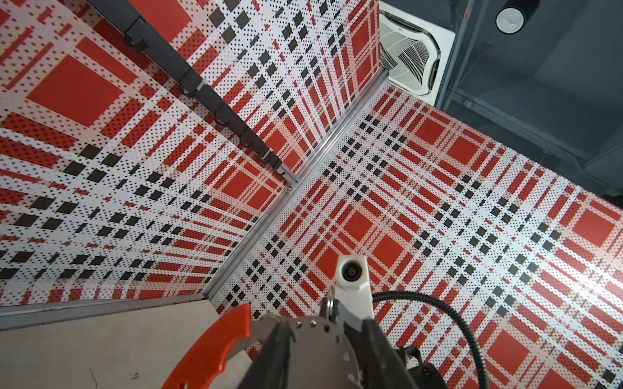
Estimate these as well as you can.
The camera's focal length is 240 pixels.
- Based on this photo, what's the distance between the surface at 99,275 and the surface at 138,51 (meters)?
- Roughly 0.472 meters in a straight line.
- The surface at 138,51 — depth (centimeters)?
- It's roughly 29.6 centimeters from the lens.
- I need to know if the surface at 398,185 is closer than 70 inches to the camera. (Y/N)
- Y
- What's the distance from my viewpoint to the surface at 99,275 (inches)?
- I'd estimate 21.4 inches.
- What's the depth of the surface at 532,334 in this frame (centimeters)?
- I'd say 56.6 centimeters.
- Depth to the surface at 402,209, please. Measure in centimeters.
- Around 73.4 centimeters.
